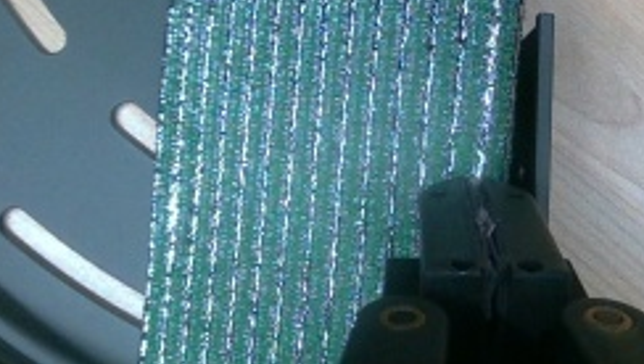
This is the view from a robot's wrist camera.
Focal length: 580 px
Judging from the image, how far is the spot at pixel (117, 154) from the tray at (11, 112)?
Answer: About 0.029 m.
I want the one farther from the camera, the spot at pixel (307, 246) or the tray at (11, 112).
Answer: The tray at (11, 112) lies farther out.
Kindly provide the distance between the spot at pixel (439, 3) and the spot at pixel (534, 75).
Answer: Close to 0.024 m.
